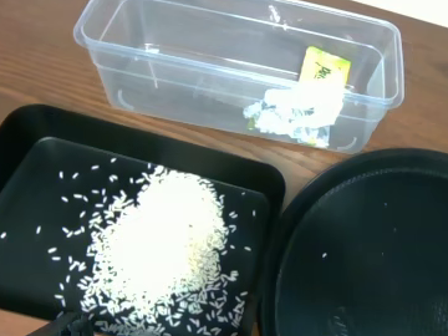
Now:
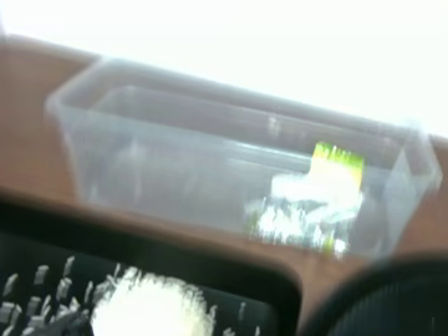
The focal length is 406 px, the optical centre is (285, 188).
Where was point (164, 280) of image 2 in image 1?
[184, 176]
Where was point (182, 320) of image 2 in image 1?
[199, 206]
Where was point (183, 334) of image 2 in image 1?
[201, 216]
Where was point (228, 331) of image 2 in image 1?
[232, 213]
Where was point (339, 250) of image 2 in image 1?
[320, 147]
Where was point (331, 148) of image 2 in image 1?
[321, 53]
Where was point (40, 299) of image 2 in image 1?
[98, 191]
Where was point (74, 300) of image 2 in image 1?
[121, 192]
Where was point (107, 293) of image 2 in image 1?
[144, 186]
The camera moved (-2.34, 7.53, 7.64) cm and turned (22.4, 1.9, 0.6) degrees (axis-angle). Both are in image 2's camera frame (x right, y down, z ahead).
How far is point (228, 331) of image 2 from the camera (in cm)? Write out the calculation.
In image 1: (232, 213)
Lens distortion: small
With the camera's turn undone = (232, 213) rotated by (-22.4, -1.9, -0.6) degrees = (213, 387)
Shift in y = 387 - 331 = 56 px
Pixels from centre = 387 - 188 = 199 px
Depth = (focal length * move down - pixels from centre * move ahead) / shift = (406 * 7.53 - 199 * 7.64) / 56 = (3057.18 - 1520.36) / 56 = 1536.82 / 56 = 27.4 cm
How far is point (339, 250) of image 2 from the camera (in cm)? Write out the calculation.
In image 1: (320, 147)
Lens distortion: small
With the camera's turn undone = (320, 147) rotated by (-22.4, -1.9, -0.6) degrees = (308, 309)
Shift in y = 309 - 250 = 59 px
Pixels from centre = 309 - 188 = 121 px
Depth = (focal length * move down - pixels from centre * move ahead) / shift = (406 * 7.53 - 121 * 7.64) / 59 = (3057.18 - 924.44) / 59 = 2132.74 / 59 = 36.1 cm
